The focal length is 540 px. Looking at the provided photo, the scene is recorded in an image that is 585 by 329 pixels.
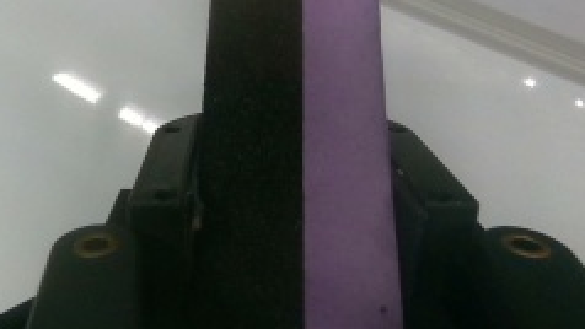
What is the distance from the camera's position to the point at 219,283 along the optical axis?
7.6 cm

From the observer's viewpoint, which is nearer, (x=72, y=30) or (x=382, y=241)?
(x=382, y=241)

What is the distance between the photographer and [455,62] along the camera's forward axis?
0.197 metres

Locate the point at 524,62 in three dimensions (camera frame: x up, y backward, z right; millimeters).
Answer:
(37, -200, 82)

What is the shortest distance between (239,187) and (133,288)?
0.024 meters

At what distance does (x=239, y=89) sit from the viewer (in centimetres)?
8.7

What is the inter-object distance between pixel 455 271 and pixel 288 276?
2.3 centimetres

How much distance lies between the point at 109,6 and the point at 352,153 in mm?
145

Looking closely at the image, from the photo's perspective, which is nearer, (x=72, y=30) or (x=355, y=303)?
(x=355, y=303)

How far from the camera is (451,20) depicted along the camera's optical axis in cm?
20.5

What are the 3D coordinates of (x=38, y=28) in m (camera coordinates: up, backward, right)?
(0.051, -0.186, -0.094)

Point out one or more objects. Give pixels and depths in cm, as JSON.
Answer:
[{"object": "black-and-purple foam eraser block", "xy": [296, 84], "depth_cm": 8.8}]

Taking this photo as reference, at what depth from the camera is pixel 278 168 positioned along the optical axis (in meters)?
0.083

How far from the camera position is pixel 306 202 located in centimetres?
8.2

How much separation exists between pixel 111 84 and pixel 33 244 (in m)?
0.060

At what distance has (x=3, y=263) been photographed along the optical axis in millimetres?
151

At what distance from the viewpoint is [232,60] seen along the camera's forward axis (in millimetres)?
89

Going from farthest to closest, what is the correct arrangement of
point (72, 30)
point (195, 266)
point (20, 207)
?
point (72, 30), point (20, 207), point (195, 266)
